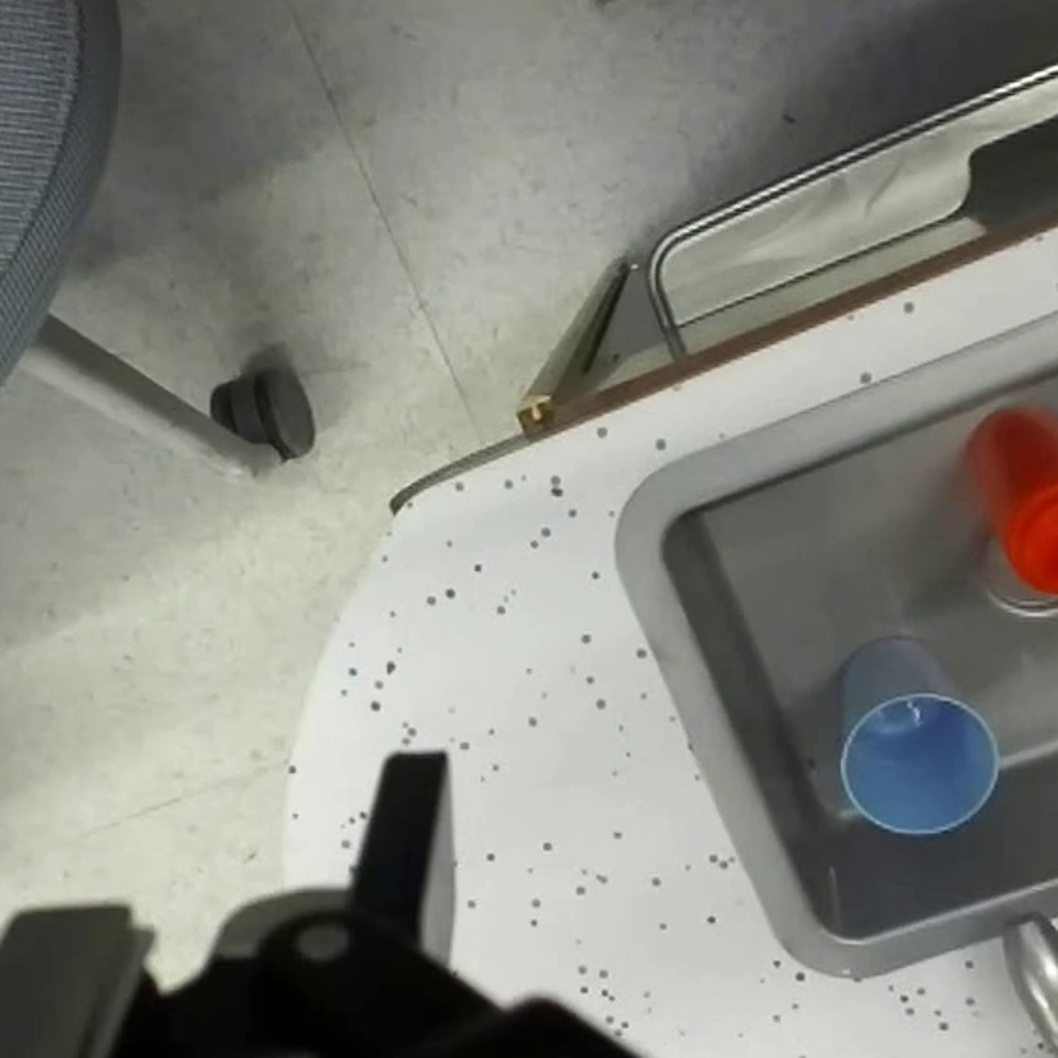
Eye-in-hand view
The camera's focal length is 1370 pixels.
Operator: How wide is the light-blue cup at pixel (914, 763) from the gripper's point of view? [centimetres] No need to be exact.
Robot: 5 cm
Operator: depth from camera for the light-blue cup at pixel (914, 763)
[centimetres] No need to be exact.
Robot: 45 cm
